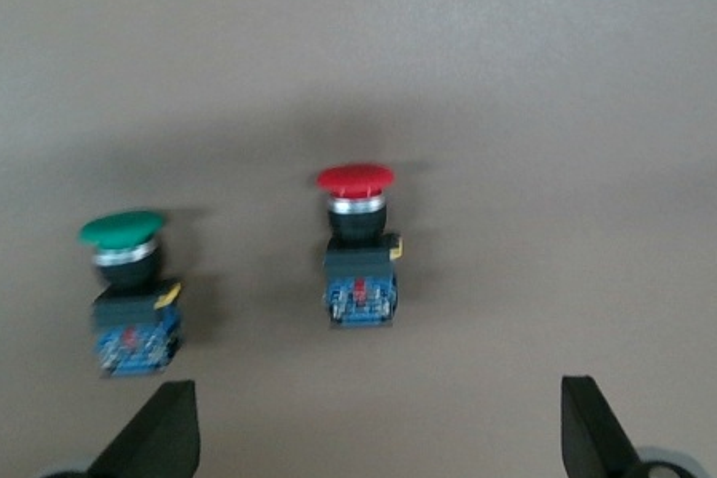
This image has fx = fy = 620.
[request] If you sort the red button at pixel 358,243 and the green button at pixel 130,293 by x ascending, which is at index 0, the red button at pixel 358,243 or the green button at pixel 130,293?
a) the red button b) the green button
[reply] b
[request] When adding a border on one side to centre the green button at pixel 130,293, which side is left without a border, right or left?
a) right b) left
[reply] a
